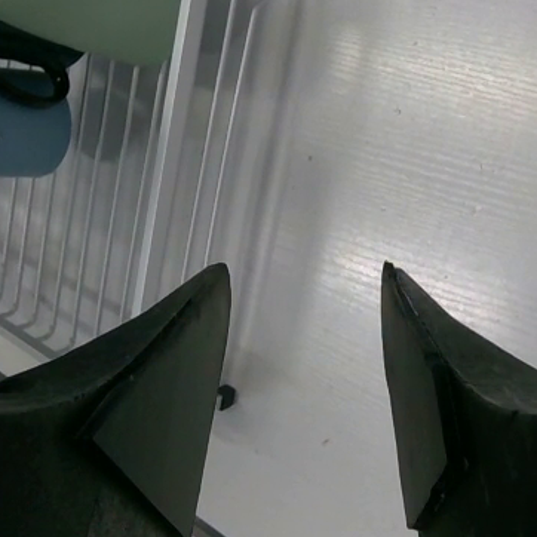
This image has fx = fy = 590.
> How far sideways must you move the gripper to be aligned with the dish rack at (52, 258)?
[a] left by 9.0 inches
[b] right by 9.0 inches
a
> What distance along the pointing axis separates the jaws from the blue cup at (33, 143)?
[a] 7.7 inches
[b] 15.4 inches
a
> How much does the wrist need to advance for the fingertips to be even with the dish rack?
[a] 8.0 inches
[b] 16.3 inches
a
